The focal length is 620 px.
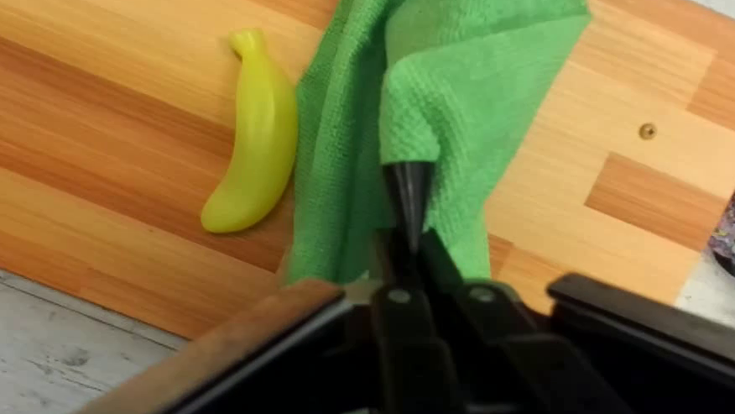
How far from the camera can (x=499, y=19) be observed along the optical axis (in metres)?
0.179

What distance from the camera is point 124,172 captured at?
11.89 inches

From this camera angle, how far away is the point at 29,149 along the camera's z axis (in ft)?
0.971

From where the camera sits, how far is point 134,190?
0.997ft

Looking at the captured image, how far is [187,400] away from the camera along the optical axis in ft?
0.302

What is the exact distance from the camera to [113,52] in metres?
0.292

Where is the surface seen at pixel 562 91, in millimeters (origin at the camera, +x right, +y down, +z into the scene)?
(95, -57, 314)

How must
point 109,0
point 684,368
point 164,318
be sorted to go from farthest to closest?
1. point 164,318
2. point 109,0
3. point 684,368

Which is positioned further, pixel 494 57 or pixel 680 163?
pixel 680 163

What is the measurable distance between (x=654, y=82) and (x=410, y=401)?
0.923 feet

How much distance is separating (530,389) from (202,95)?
0.245 metres

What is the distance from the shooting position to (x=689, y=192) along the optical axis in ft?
1.086

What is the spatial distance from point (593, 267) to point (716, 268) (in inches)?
33.39

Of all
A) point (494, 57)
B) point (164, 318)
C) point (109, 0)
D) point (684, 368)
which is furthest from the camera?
point (164, 318)

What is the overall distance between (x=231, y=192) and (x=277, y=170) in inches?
0.97

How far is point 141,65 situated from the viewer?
0.294m

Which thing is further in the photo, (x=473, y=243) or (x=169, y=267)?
(x=169, y=267)

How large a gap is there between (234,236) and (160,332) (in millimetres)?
67

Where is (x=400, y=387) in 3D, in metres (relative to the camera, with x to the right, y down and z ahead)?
(0.005, 0.027, 0.092)

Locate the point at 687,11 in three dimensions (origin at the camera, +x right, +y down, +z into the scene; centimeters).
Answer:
(15.4, -9.5, 31.4)

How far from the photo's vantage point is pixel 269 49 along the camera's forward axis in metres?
0.298

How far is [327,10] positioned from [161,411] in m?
0.244

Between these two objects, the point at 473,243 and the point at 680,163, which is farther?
the point at 680,163
